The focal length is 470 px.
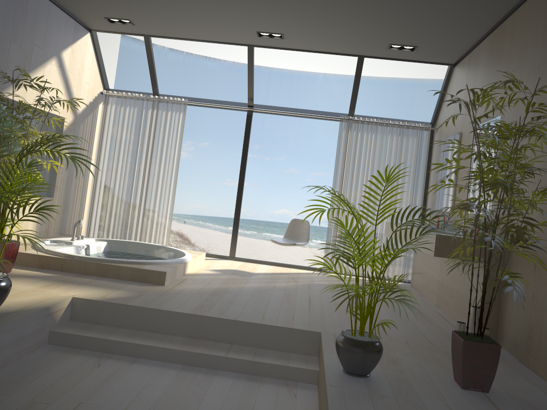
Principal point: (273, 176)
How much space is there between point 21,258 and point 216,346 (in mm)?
2245

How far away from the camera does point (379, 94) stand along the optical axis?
16.4 meters

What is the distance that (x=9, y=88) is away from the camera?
4.61m

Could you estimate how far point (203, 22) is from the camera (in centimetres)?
527

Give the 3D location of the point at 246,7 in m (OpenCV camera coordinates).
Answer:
(-0.27, -1.69, 4.72)

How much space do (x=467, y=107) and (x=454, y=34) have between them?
2.70 meters

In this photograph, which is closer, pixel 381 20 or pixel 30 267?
pixel 30 267

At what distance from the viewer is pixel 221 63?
54.6 feet

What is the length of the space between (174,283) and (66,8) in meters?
3.37

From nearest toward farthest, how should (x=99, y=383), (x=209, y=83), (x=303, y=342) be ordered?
(x=99, y=383), (x=303, y=342), (x=209, y=83)

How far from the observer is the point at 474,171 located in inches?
105

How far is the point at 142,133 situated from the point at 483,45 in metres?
4.35

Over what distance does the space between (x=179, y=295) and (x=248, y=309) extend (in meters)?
0.62

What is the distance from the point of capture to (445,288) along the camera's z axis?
15.1 ft

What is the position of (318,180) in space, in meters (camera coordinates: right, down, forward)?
(1.57, 0.14, 16.60)

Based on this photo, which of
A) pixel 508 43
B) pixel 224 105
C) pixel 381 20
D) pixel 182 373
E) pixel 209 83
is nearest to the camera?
pixel 182 373

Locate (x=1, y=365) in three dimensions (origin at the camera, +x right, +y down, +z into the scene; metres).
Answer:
(-1.56, 1.08, 2.71)

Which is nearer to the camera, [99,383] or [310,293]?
[99,383]

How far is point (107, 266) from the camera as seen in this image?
430cm

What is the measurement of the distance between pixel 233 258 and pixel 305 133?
10.8 metres

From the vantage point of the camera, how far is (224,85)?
16.6 meters

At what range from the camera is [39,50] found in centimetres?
502

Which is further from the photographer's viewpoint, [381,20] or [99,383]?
[381,20]
